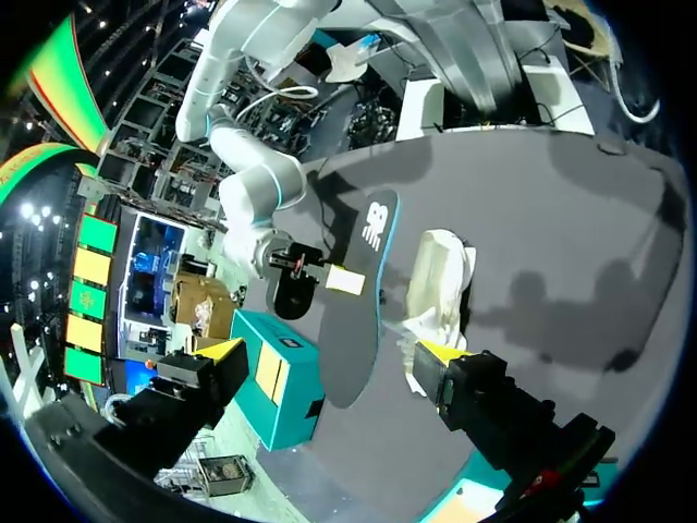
Check whether pixel x=179, y=130 lies at a greater depth than pixel x=281, y=135.
Answer:
No.
Need to know the nearer one: pixel x=246, y=320 or pixel x=170, y=241.
Answer:
Pixel x=246, y=320.
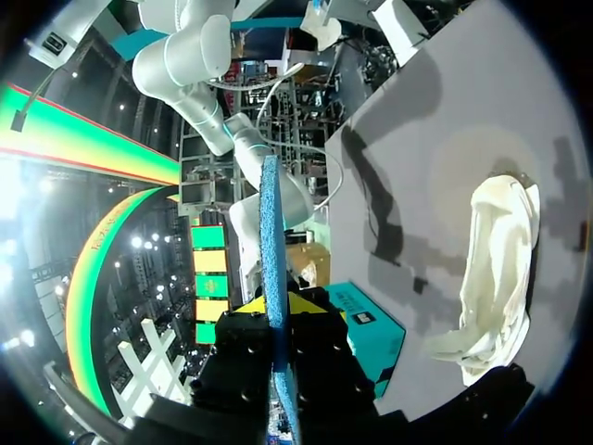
Check whether pixel x=447, y=213 lies at a greater depth than pixel x=382, y=267.
Answer:
No.
Need to know the nearer one: pixel x=445, y=219 or pixel x=237, y=173.
Answer:
Pixel x=445, y=219.
